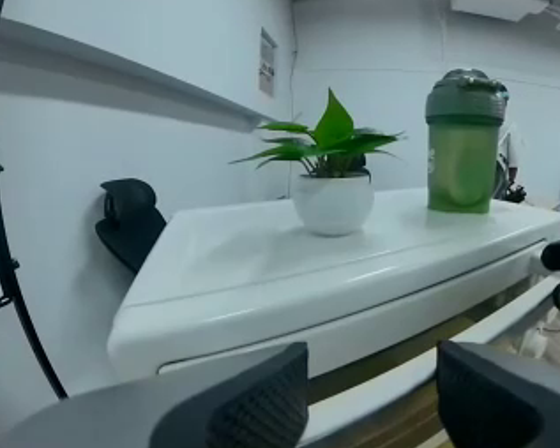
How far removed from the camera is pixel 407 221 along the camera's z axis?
223 mm

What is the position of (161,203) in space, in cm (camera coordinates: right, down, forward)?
(-63.4, -10.2, 146.2)

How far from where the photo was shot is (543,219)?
7.27 inches

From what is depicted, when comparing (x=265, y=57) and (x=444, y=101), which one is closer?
(x=444, y=101)

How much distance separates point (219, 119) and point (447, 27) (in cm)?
273.7

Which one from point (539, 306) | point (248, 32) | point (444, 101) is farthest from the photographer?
point (248, 32)

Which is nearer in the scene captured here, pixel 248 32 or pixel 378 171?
pixel 248 32

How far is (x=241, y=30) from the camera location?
1.78m

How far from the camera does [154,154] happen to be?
54.77 inches

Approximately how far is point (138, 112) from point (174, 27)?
437 millimetres

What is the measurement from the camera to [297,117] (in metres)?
3.04

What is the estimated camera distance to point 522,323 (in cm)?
11.4

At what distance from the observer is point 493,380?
0.184 ft

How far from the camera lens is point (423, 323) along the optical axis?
0.487 feet

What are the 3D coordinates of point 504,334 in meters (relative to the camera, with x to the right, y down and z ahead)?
(0.125, 0.069, 0.112)

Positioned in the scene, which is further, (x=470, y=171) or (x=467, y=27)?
(x=467, y=27)

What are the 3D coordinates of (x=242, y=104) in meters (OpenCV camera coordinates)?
(-0.311, -0.884, 1.971)

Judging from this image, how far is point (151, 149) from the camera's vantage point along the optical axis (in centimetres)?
136.4

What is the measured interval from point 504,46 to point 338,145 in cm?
367.9

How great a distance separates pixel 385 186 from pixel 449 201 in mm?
2861

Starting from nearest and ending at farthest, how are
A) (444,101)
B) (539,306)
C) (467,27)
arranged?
(539,306) → (444,101) → (467,27)

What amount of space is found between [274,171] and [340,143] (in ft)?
9.77

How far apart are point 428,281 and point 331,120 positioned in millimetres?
123
